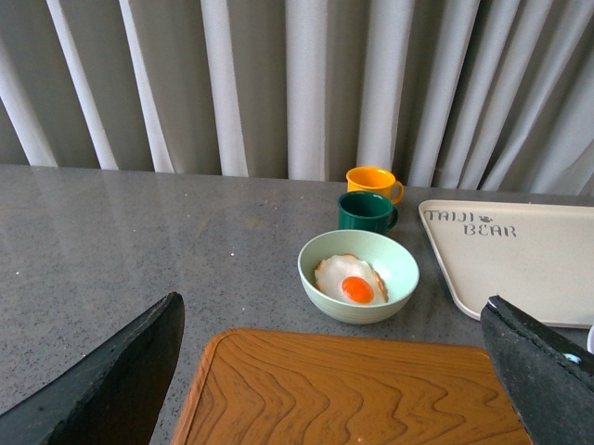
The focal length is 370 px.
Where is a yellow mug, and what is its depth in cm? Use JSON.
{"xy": [376, 180], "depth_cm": 60.9}
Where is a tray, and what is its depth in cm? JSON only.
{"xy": [526, 254], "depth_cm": 51.5}
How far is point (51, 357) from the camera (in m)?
0.365
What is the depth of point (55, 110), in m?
0.709
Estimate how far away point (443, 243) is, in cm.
53.7
